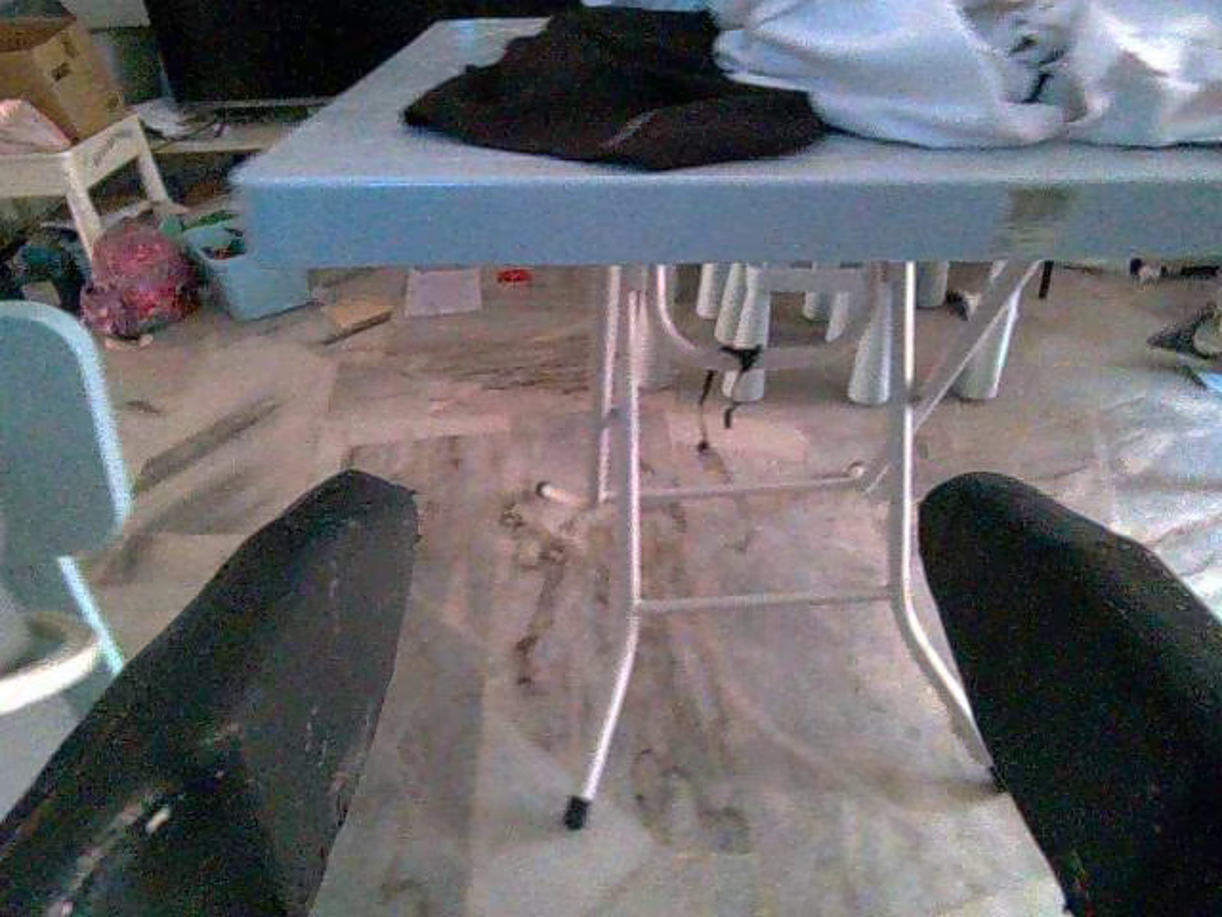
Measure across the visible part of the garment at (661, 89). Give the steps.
True size: about 20.3 cm
Endpoints: (457, 77), (806, 98)
Size in pixels = sqrt((806 - 457)^2 + (98 - 77)^2) = 350 px
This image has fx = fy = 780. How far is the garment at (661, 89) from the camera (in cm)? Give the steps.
Distance = focal length * true size / size in pixels = 780 * 20.3 / 350 = 45.2 cm
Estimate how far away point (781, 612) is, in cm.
110.3
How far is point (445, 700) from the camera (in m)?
0.994
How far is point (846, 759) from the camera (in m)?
0.921
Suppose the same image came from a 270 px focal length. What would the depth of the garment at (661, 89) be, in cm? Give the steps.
Distance = focal length * true size / size in pixels = 270 * 20.3 / 350 = 15.7 cm
